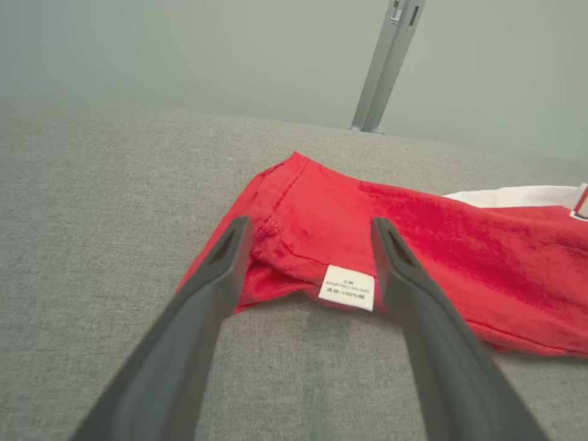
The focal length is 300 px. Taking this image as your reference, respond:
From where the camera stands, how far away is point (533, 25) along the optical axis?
592mm

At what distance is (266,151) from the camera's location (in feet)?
0.985

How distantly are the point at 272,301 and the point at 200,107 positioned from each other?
1.884 feet

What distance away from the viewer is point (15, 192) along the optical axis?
0.206 meters

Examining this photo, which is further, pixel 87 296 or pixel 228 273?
pixel 87 296

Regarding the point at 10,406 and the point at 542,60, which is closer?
the point at 10,406

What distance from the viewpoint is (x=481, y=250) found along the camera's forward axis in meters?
0.200

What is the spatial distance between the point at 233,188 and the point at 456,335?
0.674 ft

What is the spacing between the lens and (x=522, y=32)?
59.9 centimetres

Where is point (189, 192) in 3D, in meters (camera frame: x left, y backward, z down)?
(0.081, -0.233, -0.022)

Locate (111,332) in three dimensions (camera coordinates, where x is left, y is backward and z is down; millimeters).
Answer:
(92, -152, 56)

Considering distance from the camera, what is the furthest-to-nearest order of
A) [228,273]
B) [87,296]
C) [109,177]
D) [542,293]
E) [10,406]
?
[109,177], [542,293], [87,296], [10,406], [228,273]

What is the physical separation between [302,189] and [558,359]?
0.660ft

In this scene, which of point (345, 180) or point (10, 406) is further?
point (345, 180)

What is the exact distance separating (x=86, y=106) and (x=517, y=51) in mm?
826

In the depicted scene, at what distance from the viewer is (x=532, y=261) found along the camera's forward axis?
19.0 centimetres

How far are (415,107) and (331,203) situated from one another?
0.609 meters

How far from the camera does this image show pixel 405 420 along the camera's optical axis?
0.481ft

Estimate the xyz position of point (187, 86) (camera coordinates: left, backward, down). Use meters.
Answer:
(0.218, -0.606, -0.277)

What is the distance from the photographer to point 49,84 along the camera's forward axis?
0.575 metres

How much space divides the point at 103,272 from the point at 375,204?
0.186 metres

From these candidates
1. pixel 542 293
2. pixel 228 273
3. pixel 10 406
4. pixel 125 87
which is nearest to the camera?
pixel 228 273

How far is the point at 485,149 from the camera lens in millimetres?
801
